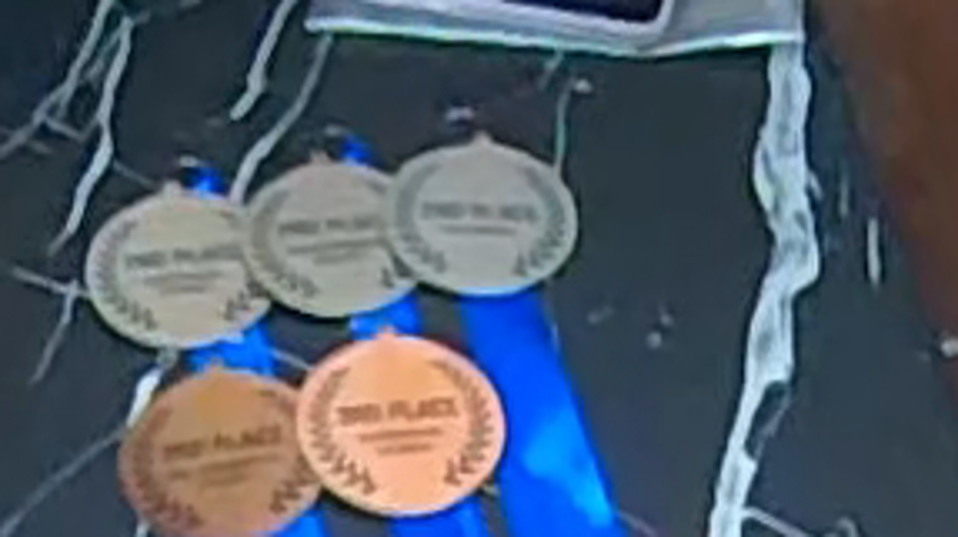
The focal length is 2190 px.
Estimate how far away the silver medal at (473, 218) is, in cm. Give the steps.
Endpoints: (389, 222), (579, 222)
Physical size: about 7.5 cm
Size in the image = 579 - 389 = 190 px
Depth = focal length * physical size / size in the image = 2190 * 7.5 / 190 = 86.4 cm
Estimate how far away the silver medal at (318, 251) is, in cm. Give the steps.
Endpoints: (328, 157), (328, 323)
Physical size: about 6.5 cm
Size in the image = 323 - 157 = 166 px
Depth = focal length * physical size / size in the image = 2190 * 6.5 / 166 = 85.8 cm
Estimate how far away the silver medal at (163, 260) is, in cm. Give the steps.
Endpoints: (83, 292), (262, 293)
Physical size: about 6.9 cm
Size in the image = sqrt((262 - 83)^2 + (293 - 292)^2) = 179 px
Depth = focal length * physical size / size in the image = 2190 * 6.9 / 179 = 84.4 cm
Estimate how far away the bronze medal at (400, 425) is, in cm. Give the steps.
Endpoints: (295, 425), (506, 425)
Physical size: about 7.7 cm
Size in the image = 506 - 295 = 211 px
Depth = focal length * physical size / size in the image = 2190 * 7.7 / 211 = 79.9 cm
